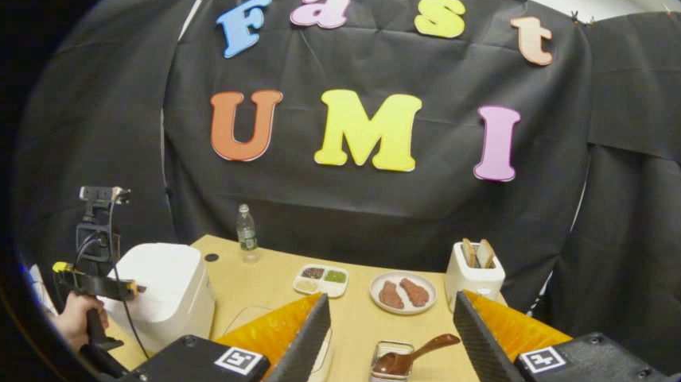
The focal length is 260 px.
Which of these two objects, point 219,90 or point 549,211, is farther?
point 219,90

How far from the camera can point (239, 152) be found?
36.49 inches

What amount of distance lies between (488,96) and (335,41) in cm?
60.8

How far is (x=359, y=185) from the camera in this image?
894mm

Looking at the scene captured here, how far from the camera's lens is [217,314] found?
0.542 m

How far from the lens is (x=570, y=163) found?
0.688 meters

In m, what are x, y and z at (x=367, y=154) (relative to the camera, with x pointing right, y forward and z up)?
(0.092, 0.878, 0.144)

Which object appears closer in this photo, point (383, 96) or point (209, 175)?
point (383, 96)

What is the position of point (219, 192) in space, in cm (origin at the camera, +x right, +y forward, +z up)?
(-49.4, 96.2, -0.4)

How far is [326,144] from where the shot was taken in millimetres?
892

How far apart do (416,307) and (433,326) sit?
8.6 centimetres

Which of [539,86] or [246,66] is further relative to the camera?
[246,66]

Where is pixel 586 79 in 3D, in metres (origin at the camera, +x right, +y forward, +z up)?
(0.980, 0.583, 0.562)

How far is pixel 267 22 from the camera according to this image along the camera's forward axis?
80.6 centimetres

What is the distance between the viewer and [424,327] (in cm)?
53.4

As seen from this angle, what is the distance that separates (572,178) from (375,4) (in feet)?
3.676

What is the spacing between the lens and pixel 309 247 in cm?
96.0

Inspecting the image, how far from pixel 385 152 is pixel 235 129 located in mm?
577

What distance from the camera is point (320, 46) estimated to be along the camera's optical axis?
2.678 ft

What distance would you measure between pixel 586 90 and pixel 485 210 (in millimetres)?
770

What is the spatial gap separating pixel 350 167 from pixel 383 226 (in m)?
0.266
